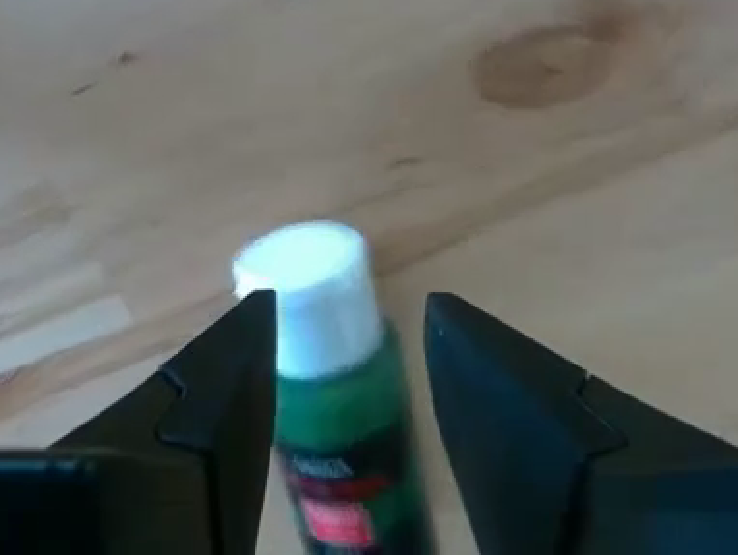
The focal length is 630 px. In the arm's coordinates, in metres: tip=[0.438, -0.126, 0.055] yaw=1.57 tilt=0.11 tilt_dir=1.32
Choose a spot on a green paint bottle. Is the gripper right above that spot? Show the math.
Green paint bottle: pixel (335, 410)
Spot straight below the gripper: (333, 280)
Gap right in the picture ≈ 0.000 m
Gap up in the picture ≈ -0.026 m
Picture right, in the arm's axes = (cos(yaw), sin(yaw)) = (cos(1.57), sin(1.57)) = (0.001, 1.000)
Picture up, in the arm's axes = (-sin(yaw), cos(yaw)) = (-1.000, 0.001)
Move = gap right × picture right + gap up × picture up = 0.000 × (0.001, 1.000) + (-0.026) × (-1.000, 0.001) = (0.026, 0.000) m
Goal = tip + move = (0.438, -0.126) + (0.026, 0.000) = (0.464, -0.126) m
Distance to move = √(0.026² + 0.000²) = 0.026 m
Lined up (within 0.02 m)? 0.026 ≥ 0.02, so no
